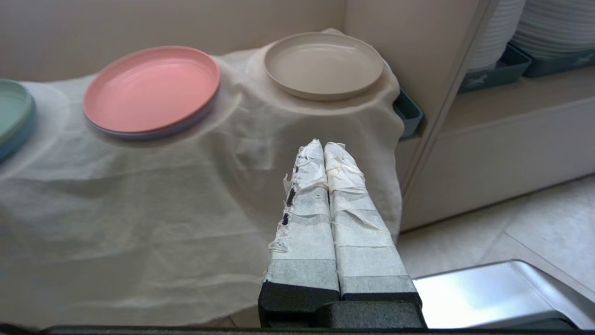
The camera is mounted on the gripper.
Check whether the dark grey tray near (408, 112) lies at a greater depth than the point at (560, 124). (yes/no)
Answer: No.
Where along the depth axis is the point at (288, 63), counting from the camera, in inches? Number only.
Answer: 20.9
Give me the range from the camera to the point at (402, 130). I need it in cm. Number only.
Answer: 48.7
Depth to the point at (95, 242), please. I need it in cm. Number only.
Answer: 39.9
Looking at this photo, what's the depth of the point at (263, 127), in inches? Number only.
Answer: 17.8
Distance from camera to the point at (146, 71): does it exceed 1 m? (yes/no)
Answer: No.
